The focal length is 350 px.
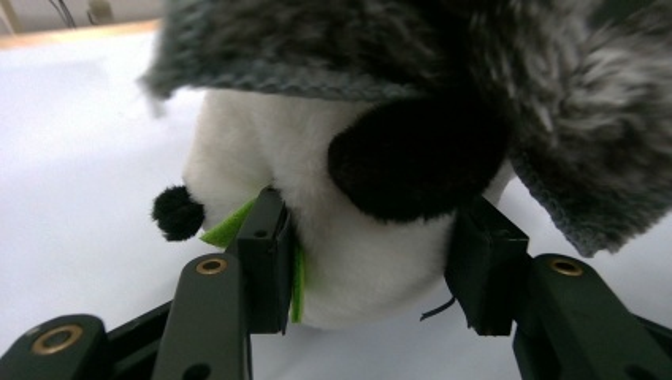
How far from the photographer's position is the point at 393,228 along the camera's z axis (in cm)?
8.3

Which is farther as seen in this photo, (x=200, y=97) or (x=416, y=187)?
(x=200, y=97)

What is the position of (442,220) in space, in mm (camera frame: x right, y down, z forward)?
(26, 8, 85)

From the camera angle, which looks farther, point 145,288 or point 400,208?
point 145,288

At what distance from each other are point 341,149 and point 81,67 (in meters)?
0.294

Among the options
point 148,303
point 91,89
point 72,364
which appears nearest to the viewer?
point 72,364

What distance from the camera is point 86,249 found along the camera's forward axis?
171 millimetres

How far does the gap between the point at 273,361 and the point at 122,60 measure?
0.273 m

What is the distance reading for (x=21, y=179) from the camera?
19.0cm

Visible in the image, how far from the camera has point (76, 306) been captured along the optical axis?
0.501ft

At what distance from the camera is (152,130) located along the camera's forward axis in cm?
23.7

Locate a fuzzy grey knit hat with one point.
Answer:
[357,48]

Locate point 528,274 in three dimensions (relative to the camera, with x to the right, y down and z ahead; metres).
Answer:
(0.039, 0.017, 0.069)

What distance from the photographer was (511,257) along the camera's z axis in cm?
7.1

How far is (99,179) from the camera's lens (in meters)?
0.200

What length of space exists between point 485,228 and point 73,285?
0.179 metres

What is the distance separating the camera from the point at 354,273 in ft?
0.285

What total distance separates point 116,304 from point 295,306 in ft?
0.379
